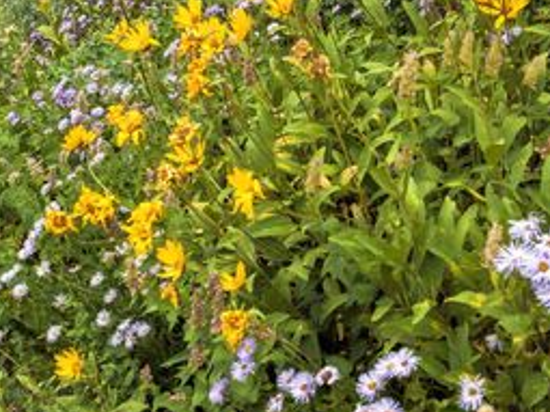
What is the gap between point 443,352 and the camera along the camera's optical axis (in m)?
1.88

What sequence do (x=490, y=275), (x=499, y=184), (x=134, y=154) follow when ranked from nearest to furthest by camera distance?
1. (x=490, y=275)
2. (x=499, y=184)
3. (x=134, y=154)

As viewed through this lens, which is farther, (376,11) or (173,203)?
(376,11)

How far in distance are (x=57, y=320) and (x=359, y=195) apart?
110cm

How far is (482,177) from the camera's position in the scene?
7.01 ft

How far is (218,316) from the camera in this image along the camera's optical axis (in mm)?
1865

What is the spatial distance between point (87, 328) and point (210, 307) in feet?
2.62

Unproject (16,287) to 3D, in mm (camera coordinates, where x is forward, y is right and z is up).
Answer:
(2729, -785, -247)

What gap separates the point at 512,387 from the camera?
178cm

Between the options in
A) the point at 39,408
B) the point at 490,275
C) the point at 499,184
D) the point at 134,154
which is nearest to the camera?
the point at 490,275

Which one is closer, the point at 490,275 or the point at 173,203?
the point at 490,275

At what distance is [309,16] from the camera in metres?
2.53

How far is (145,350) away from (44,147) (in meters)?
1.21

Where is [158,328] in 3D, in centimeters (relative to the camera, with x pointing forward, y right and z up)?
(261, -34, -35)

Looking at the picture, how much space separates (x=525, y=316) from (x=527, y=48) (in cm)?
112

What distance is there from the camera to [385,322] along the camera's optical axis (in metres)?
1.93

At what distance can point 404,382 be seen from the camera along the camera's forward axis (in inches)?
78.5

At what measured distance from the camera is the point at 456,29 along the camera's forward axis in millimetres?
2246

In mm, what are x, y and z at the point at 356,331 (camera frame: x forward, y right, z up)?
(2105, 189, -288)

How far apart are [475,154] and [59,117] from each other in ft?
6.25

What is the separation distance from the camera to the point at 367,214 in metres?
2.25

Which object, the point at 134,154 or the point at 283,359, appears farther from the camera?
the point at 134,154

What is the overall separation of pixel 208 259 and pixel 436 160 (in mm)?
642
